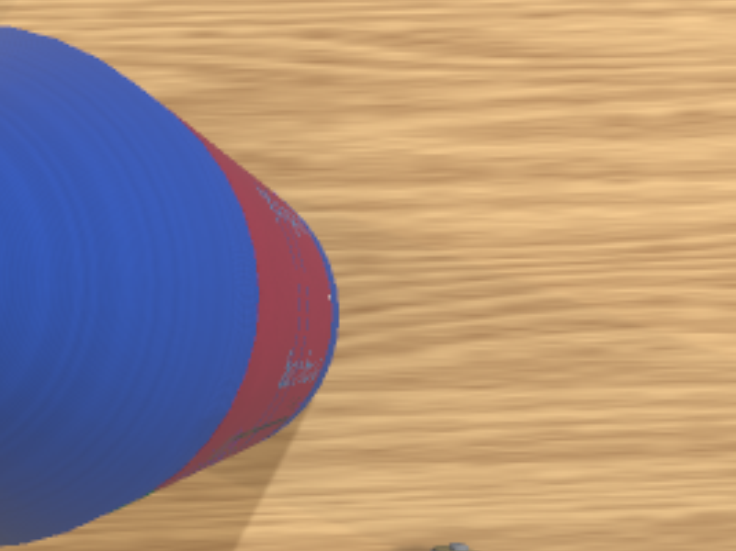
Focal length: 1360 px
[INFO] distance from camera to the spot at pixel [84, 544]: 265 mm.
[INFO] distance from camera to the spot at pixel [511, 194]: 262 mm.
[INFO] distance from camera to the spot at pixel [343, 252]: 264 mm.
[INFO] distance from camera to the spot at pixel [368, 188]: 264 mm.
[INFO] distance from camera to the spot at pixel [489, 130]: 263 mm.
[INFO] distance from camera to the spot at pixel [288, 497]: 262 mm.
